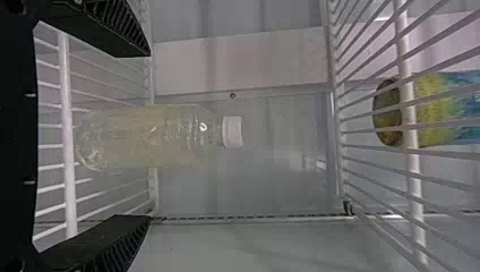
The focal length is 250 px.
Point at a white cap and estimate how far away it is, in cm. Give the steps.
Position in the image: (232, 137)
Edges: (232, 116), (232, 147)
Span in the image = 147 − 116 = 31 px
Actual span ≈ 2.9 cm
Distance = focal length × actual span ÷ span in the image = 250 × 2.9 ÷ 31 = 23.4 cm
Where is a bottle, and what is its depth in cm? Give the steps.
Position in the image: (165, 135)
Edges: (156, 105), (160, 165)
Span in the image = √((160 − 156)² + (165 − 105)²) = 60 px
Actual span ≈ 5.6 cm
Distance = focal length × actual span ÷ span in the image = 250 × 5.6 ÷ 60 = 23.3 cm
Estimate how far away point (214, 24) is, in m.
0.40
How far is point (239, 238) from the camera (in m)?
0.28
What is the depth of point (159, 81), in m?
0.38
